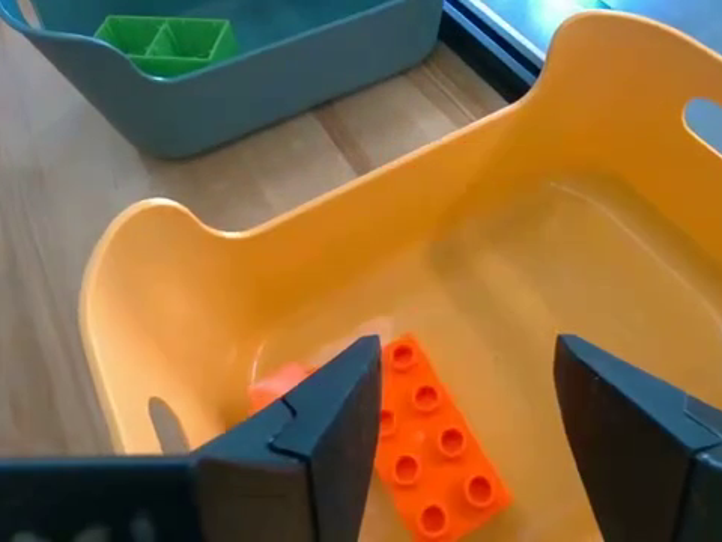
Looking at a transparency of this image from the side where it reads correctly, is the orange bin near [644, 286] to the left or right? -> right
Stitching this image onto the right end of a panorama, would the orange bin near [644, 286] sit nearer the stitch line than the far edge? -> no
